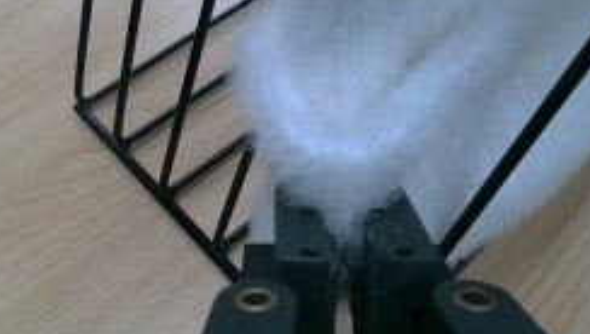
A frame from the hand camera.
nearer the camera, the surface at <371, 311> or the surface at <107, 64>: The surface at <371, 311>.
nearer the camera, the surface at <126, 197> or the surface at <419, 289>: The surface at <419, 289>.
Euclidean distance the surface at <371, 311> to the surface at <124, 73>: 15.8 centimetres.
